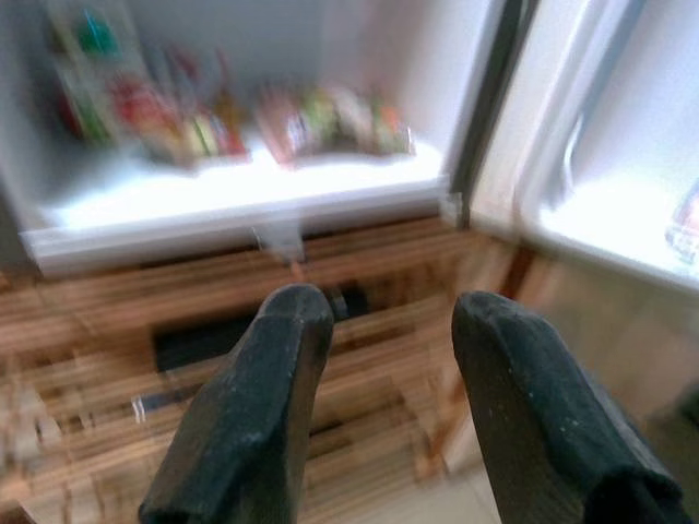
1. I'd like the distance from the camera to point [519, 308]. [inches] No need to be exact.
3 inches
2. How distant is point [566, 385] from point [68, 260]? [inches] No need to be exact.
14 inches
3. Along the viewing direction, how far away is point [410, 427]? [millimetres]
810 millimetres
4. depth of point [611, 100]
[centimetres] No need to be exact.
31 centimetres
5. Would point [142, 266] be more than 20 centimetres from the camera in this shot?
yes
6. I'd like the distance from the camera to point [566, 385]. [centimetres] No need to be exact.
6 centimetres
